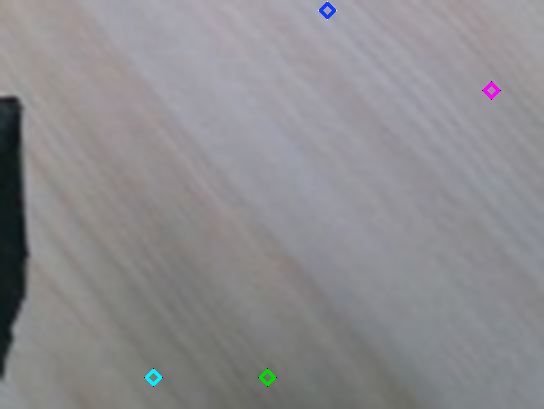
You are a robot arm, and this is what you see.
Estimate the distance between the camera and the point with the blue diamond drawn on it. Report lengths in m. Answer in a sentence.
The point with the blue diamond drawn on it sits 0.167 metres from the camera.

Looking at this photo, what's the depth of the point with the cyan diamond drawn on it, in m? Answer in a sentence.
The camera depth at the point with the cyan diamond drawn on it is 0.145 metres.

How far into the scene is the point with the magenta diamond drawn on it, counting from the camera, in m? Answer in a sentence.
The z-distance from the camera to the point with the magenta diamond drawn on it is 0.163 metres.

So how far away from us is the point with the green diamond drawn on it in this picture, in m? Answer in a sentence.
As far as I can tell, the point with the green diamond drawn on it is 0.146 metres from the camera.

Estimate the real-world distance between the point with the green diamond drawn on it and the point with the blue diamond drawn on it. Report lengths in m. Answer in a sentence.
Measured point to point, the point with the green diamond drawn on it and the point with the blue diamond drawn on it are 0.066 metres apart.

